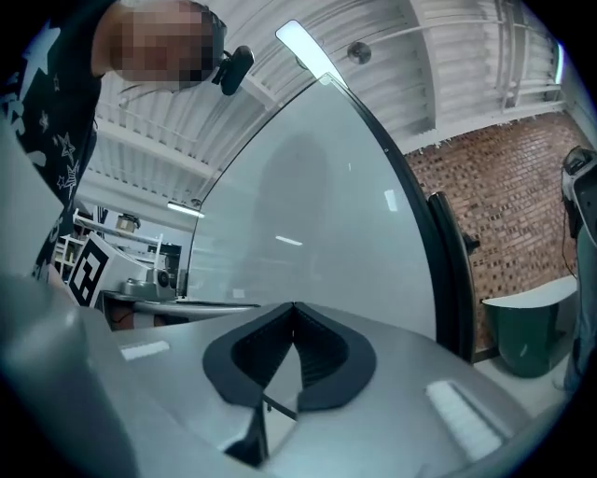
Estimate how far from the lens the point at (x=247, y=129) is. 1.20 m or so.
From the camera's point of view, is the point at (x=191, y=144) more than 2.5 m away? No
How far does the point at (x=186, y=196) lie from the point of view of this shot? 2.10 m or so.
